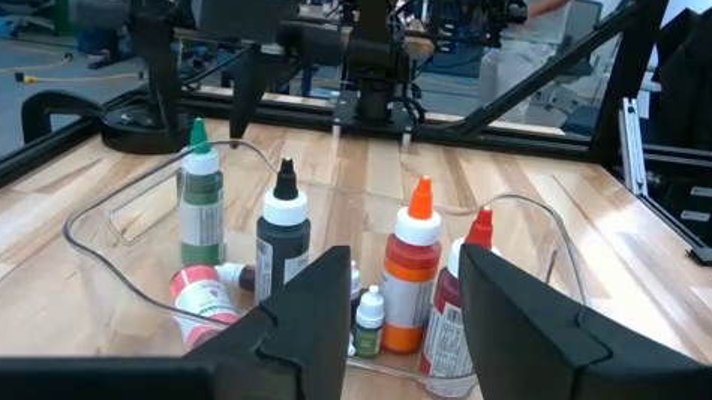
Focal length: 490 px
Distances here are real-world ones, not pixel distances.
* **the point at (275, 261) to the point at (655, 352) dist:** 26.6cm
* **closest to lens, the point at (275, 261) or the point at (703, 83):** the point at (275, 261)
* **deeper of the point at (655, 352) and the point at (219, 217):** the point at (219, 217)
